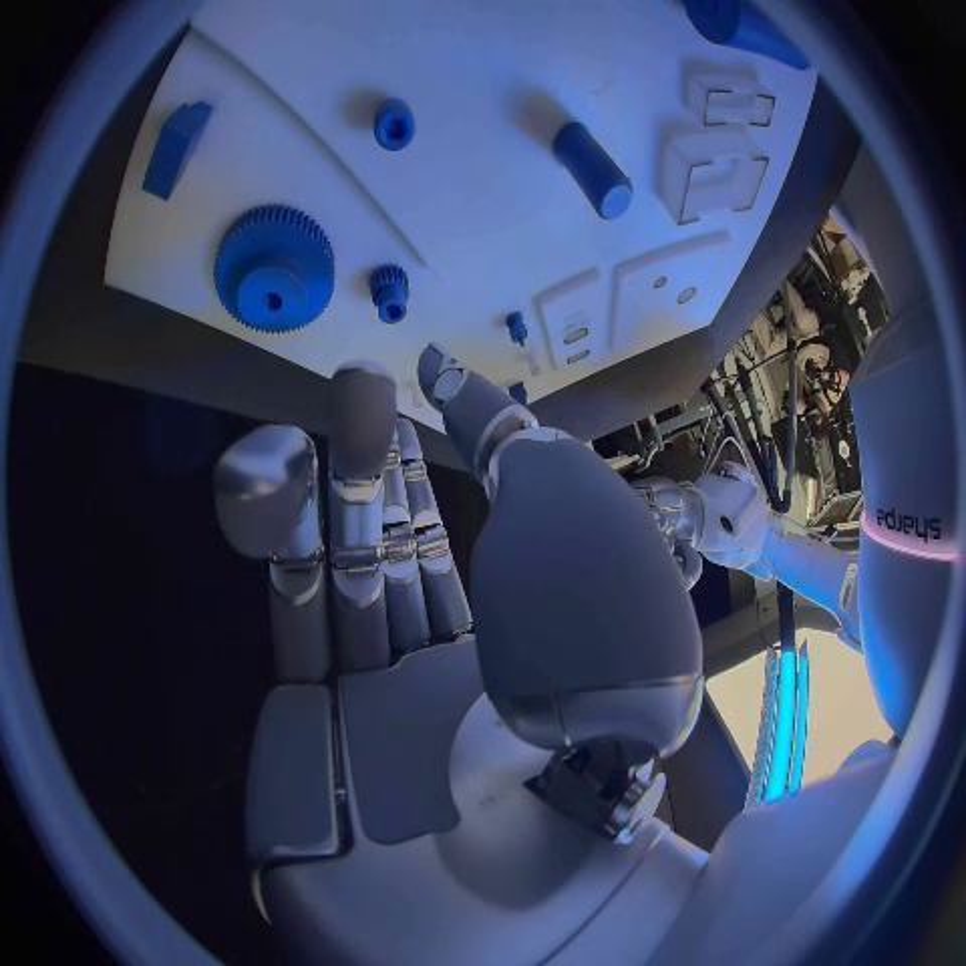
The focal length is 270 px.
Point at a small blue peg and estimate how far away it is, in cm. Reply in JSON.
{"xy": [387, 292], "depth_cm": 12.3}
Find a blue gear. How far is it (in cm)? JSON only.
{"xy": [274, 268], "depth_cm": 8.1}
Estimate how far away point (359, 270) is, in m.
0.12
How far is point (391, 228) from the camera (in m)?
0.11
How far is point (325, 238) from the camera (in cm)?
9.5
